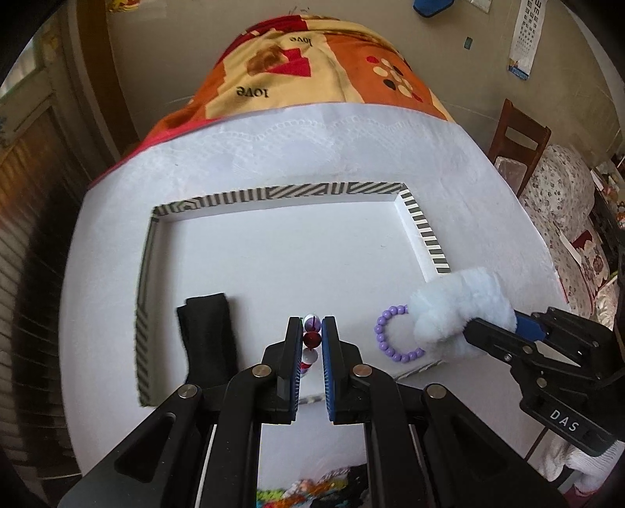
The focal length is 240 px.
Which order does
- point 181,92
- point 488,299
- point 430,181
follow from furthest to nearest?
point 181,92
point 430,181
point 488,299

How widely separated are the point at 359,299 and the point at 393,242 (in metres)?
0.094

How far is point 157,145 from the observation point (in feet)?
0.896

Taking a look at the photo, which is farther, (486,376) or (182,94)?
(182,94)

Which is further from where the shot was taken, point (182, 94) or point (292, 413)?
point (182, 94)

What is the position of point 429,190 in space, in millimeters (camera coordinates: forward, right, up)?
(347, 191, 117)

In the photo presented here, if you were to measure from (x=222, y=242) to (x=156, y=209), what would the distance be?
9.9 cm

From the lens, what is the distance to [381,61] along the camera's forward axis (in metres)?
0.387

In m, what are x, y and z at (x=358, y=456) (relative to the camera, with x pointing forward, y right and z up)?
(0.172, 0.044, -0.187)

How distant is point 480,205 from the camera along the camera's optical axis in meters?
0.355

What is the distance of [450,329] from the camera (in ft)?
0.406

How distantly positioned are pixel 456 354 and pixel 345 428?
4.96 inches

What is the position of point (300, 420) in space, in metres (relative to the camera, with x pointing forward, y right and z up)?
(0.188, -0.011, -0.147)

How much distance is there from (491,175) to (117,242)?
692 mm

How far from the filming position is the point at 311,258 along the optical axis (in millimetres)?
269

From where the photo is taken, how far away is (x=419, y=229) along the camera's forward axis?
0.281 metres

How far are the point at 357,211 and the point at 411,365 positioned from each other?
20.1cm

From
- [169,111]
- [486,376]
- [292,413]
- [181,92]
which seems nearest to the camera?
[292,413]

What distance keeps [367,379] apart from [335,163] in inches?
11.71

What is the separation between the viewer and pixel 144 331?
7.37 inches

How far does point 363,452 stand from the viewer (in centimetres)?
17.4

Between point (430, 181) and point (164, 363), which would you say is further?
point (430, 181)

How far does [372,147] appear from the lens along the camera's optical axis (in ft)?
1.083
